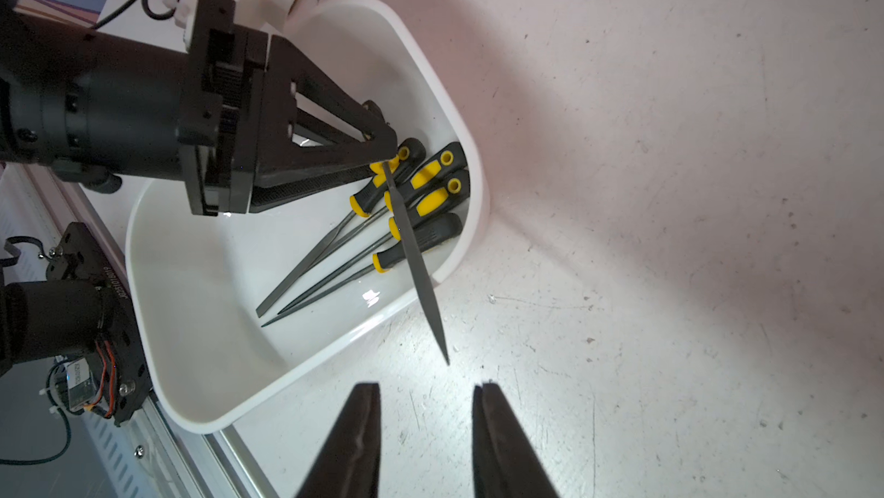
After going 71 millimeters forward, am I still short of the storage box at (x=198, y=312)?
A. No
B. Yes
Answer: B.
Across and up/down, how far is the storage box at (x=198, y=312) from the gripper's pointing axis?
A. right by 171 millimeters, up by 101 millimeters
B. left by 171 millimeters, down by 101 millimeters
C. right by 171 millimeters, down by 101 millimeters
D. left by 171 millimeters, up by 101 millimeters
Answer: B.
